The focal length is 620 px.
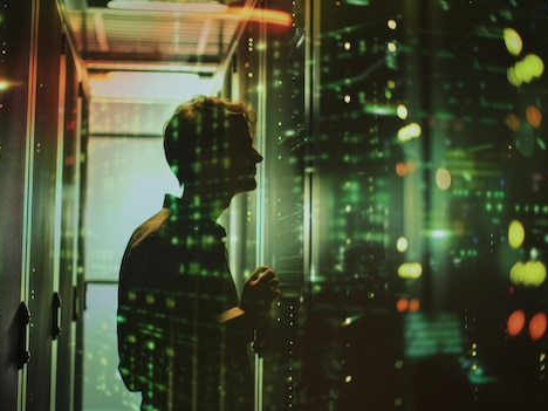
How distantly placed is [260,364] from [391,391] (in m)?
0.57

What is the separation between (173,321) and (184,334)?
0.04 m

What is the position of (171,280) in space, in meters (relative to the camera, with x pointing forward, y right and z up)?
(1.43, -0.24, -0.17)

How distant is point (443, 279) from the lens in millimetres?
1193

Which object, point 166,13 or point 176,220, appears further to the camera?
point 166,13

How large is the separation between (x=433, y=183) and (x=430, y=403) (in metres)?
0.42

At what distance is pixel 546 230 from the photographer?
1.25 metres

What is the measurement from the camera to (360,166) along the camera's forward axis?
4.01 feet

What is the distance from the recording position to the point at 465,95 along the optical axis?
1.23 meters

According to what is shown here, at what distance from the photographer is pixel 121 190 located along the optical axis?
3.83 meters

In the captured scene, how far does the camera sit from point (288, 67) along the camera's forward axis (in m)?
1.55

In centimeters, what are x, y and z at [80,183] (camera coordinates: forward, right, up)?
(336, -106, 12)

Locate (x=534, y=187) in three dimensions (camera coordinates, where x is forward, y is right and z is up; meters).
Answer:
(1.25, 0.51, 0.03)

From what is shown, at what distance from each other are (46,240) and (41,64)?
0.57 metres

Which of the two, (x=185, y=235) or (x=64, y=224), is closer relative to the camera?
(x=185, y=235)

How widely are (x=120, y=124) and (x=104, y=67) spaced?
0.57 m

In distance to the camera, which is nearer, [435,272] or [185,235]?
[435,272]

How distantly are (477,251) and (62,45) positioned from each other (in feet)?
6.18

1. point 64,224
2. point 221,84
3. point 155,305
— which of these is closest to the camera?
point 155,305

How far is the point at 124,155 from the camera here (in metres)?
3.90

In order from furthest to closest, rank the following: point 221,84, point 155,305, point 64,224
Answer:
point 221,84, point 64,224, point 155,305

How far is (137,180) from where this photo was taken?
385 centimetres

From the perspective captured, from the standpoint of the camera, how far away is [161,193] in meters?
3.89
